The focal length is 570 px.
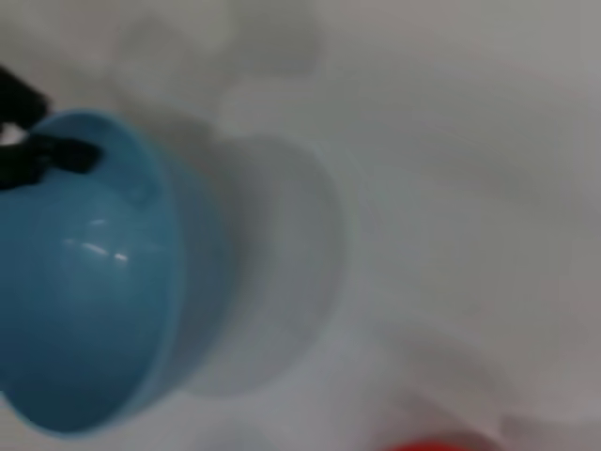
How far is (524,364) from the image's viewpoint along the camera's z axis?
0.788 ft

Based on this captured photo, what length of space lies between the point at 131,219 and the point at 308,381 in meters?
0.138

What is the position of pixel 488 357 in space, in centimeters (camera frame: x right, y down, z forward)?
(7.8, 5.6, 24.7)

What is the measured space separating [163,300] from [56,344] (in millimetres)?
58

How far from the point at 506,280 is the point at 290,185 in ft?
0.412

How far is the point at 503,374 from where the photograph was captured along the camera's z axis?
242 millimetres

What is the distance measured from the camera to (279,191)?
319mm

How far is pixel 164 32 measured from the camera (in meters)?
0.397

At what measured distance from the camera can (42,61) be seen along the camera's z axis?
450mm

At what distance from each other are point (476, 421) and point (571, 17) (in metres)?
0.193

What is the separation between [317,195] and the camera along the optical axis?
12.08 inches

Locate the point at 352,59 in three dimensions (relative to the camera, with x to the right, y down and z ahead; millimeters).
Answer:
(26, -94, 322)

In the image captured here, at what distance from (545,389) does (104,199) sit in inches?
9.61

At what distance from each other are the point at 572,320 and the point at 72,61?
0.383 meters

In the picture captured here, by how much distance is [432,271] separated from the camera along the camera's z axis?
26.8cm

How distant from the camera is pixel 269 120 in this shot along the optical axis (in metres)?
0.336

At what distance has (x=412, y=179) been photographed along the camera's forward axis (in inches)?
11.24

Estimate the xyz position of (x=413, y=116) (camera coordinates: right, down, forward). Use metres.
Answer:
(0.055, -0.057, 0.295)
